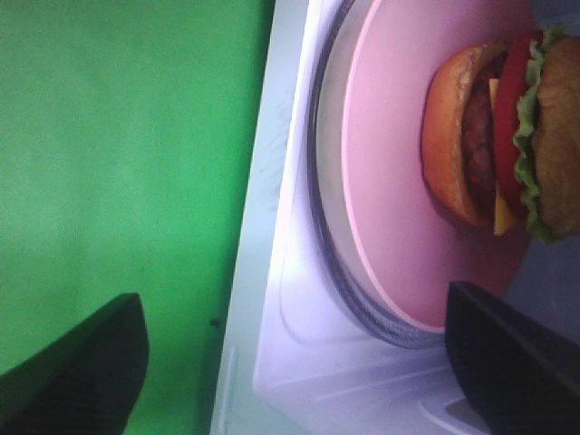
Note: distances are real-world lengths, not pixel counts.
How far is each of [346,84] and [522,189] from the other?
0.353 feet

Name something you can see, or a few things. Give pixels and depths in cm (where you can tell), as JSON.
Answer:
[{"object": "glass turntable", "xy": [331, 236]}, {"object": "plate", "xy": [399, 181], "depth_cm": 24.7}, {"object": "burger", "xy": [507, 136], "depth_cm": 21.4}]

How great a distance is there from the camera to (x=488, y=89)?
0.744 ft

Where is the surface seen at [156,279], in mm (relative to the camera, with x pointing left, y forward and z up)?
(66, 224, -38)

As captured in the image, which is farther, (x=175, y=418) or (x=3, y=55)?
(x=175, y=418)

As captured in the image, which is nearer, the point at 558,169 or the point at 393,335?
the point at 558,169

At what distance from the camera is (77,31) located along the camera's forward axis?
0.191 metres

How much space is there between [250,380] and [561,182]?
16.4cm

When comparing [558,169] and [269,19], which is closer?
[558,169]

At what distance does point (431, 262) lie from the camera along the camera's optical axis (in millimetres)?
266

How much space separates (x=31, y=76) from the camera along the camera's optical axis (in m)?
0.182

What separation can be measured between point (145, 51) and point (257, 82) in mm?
63

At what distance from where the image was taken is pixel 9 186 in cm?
18.1

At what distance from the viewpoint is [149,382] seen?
0.227 metres

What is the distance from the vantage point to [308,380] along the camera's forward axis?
8.77 inches

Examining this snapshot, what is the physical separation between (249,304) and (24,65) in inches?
5.35

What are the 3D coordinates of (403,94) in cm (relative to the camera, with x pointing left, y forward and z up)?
(-6.1, 24.2, 5.7)

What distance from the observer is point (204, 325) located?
0.801 ft
